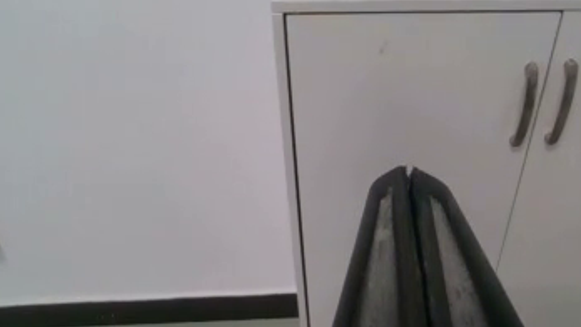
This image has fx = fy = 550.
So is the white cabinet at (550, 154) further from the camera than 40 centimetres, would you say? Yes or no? Yes.
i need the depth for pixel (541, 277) ~60.6 centimetres.
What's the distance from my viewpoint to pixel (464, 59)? ~43.8 centimetres.
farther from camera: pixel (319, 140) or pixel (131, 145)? Pixel (131, 145).
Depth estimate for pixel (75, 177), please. ~83.9 centimetres.
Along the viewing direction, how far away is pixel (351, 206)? ~52.7 centimetres.
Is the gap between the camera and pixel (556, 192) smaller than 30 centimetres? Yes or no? No.
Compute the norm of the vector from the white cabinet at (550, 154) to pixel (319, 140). ~22.3 centimetres.
